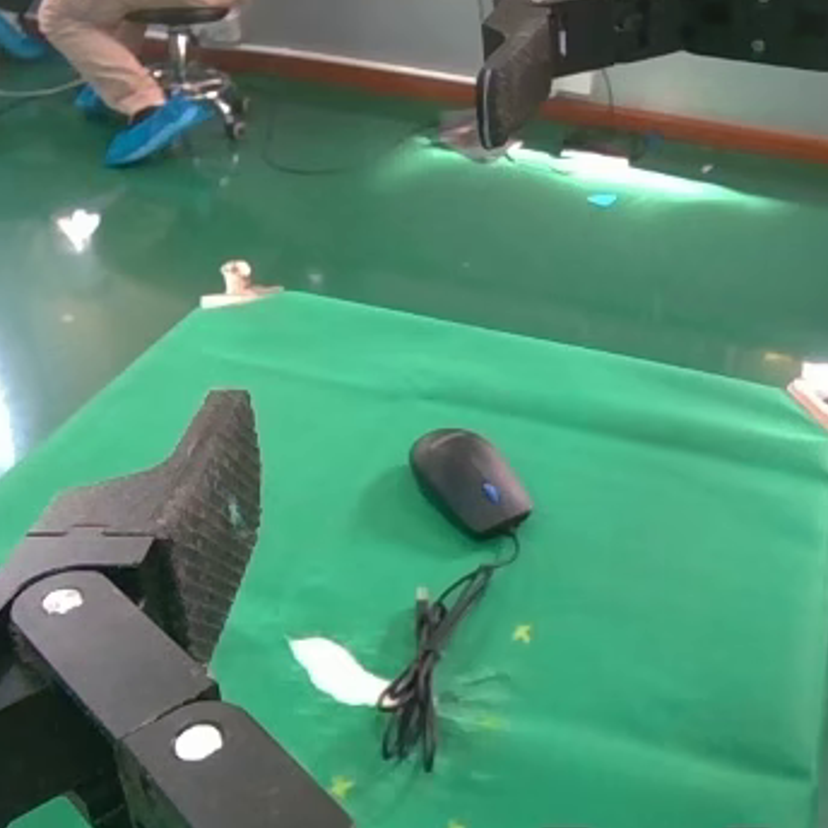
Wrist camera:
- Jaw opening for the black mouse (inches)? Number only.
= 2.6
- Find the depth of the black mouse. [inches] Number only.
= 30.0
